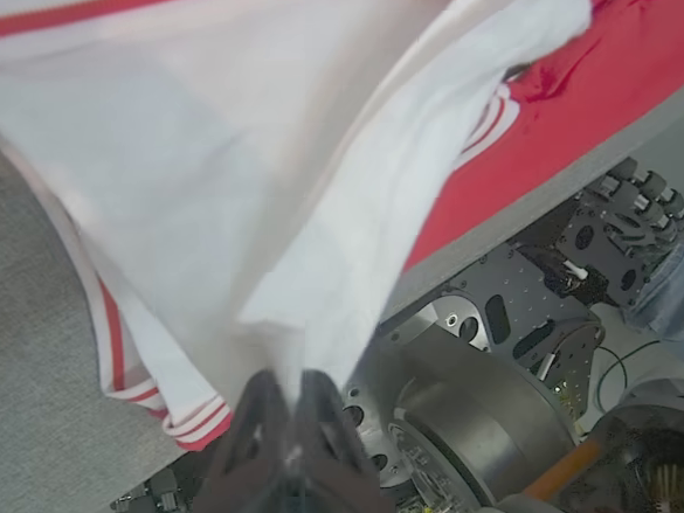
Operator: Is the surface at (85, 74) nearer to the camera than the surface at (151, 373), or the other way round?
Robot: The surface at (85, 74)
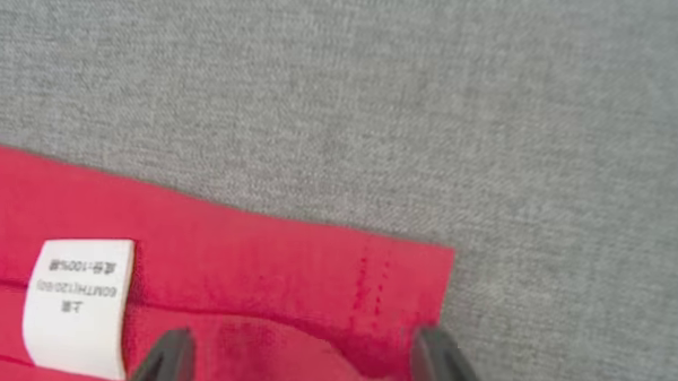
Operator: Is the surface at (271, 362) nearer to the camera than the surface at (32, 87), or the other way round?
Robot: The surface at (271, 362)
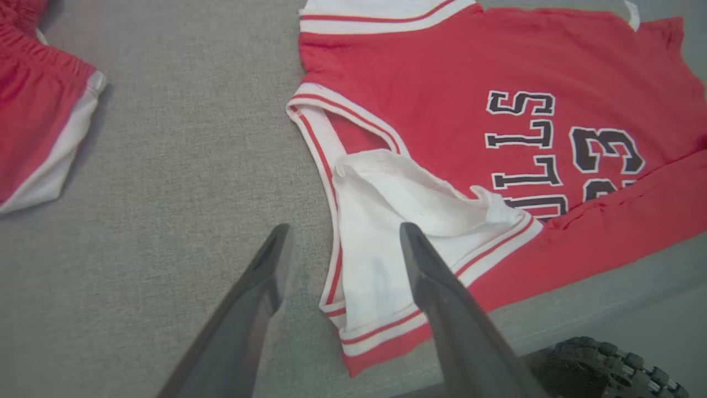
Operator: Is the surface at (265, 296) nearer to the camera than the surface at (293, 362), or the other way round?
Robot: The surface at (265, 296)
